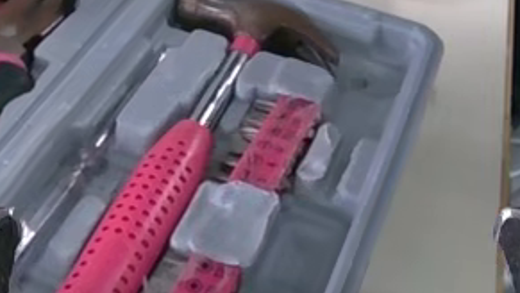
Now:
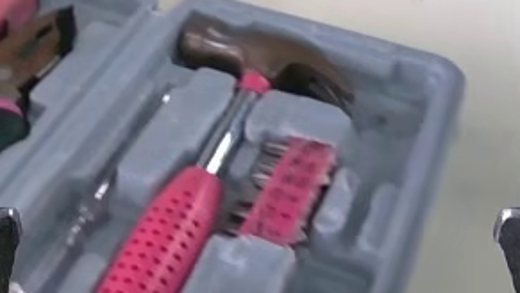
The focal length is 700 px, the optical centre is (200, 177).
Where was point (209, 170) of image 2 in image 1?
[202, 123]
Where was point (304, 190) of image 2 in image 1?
[290, 142]
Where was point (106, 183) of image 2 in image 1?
[105, 132]
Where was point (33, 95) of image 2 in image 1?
[37, 51]
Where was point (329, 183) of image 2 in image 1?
[313, 136]
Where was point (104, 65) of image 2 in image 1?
[104, 25]
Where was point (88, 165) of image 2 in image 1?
[89, 116]
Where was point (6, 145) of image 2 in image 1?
[12, 97]
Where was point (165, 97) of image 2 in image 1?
[161, 56]
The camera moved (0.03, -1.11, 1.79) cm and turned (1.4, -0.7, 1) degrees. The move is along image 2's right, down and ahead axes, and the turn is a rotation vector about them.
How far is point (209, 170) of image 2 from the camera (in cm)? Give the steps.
In image 1: (202, 123)
Lens distortion: small
Corrected for the turn = (202, 123) rotated by (-1.4, 0.7, -1) degrees = (210, 140)
Parallax in y = 140 - 170 = -30 px
Pixels from centre = 140 - 177 = -37 px
Depth = (focal length · move down - pixels from centre · move ahead) / parallax = (700 · (-1.11) - (-37) · 1.79) / (-30) = (-777 - (-66.23)) / (-30) = -710.77 / (-30) = 23.7 cm
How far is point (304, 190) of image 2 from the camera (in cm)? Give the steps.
In image 1: (290, 142)
Lens distortion: small
Corrected for the turn = (290, 142) rotated by (-1.4, 0.7, -1) degrees = (298, 157)
Parallax in y = 157 - 190 = -33 px
Pixels from centre = 157 - 177 = -20 px
Depth = (focal length · move down - pixels from centre · move ahead) / parallax = (700 · (-1.11) - (-20) · 1.79) / (-33) = (-777 - (-35.8)) / (-33) = -741.2 / (-33) = 22.5 cm
